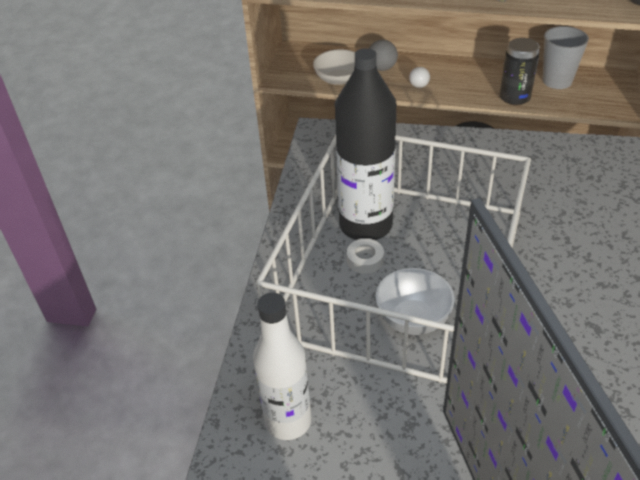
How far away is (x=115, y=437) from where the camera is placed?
5.553 feet

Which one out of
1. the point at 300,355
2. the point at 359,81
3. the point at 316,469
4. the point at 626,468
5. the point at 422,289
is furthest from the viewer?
the point at 422,289

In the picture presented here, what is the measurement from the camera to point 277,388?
0.83m

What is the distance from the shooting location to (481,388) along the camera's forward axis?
0.65 m

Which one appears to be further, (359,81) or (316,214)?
(316,214)

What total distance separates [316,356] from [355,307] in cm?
12.9

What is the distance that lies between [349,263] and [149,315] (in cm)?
99.7

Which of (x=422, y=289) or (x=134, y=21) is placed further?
(x=134, y=21)

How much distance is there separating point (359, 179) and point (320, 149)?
28.2 cm

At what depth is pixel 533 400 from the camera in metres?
0.54

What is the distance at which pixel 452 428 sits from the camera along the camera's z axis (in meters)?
0.77

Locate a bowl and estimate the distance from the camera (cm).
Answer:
[415,298], 105.8 cm

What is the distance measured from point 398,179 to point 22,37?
8.090 ft

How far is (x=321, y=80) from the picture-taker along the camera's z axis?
1.58 metres

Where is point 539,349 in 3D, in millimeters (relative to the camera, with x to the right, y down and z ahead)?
(154, 77, 508)

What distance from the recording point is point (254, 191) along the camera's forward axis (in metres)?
2.30

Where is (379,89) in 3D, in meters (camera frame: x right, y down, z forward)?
(0.081, -0.205, 0.985)

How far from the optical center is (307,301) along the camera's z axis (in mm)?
1072
